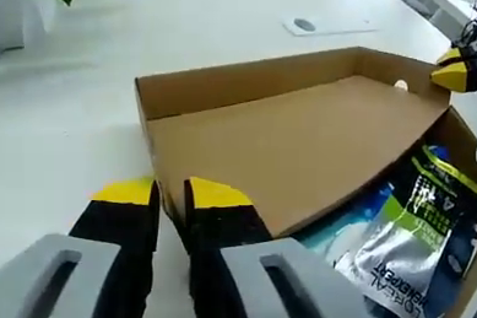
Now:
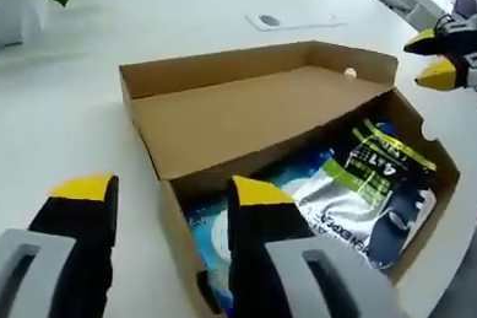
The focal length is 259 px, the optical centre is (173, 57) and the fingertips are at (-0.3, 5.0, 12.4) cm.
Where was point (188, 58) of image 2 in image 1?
[220, 70]
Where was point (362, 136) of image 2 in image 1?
[420, 166]
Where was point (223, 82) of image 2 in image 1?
[261, 97]
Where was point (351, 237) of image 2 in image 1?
[410, 290]
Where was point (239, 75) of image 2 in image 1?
[279, 88]
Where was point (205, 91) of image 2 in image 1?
[240, 108]
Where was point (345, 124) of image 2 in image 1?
[404, 153]
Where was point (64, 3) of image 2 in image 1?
[68, 0]
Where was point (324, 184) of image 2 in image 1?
[386, 230]
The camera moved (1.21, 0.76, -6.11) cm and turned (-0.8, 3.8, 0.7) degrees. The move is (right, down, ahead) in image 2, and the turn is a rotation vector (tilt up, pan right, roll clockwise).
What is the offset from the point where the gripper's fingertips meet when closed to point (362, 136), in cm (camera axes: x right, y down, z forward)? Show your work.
Same point in image 1: (420, 166)
Lens distortion: too large to triangulate
Depth: about 21.1 cm
Right of the camera: about 20.0 cm
Down from the camera: about 8.4 cm
From the fingertips = (right, down, depth) - fingertips = (20.0, 8.4, 21.1) - (-0.3, 5.0, 12.4) = (20.3, 3.4, 8.7) cm
Would the fingertips close on that exact spot? no
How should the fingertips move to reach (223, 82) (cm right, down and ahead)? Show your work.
Same point in image 1: (261, 97)
Lens distortion: too large to triangulate
Depth: about 32.3 cm
Right of the camera = (x - centre x) * depth / focal length = (223 - 173) * 32.3 / 259 = 6.2 cm
Down from the camera = (y - centre y) * depth / focal length = (82 - 57) * 32.3 / 259 = 3.1 cm
From the fingertips = (right, down, depth) - fingertips = (6.2, 3.1, 32.3) - (-0.3, 5.0, 12.4) = (6.5, -1.9, 19.9) cm
Would the fingertips close on that exact spot? no
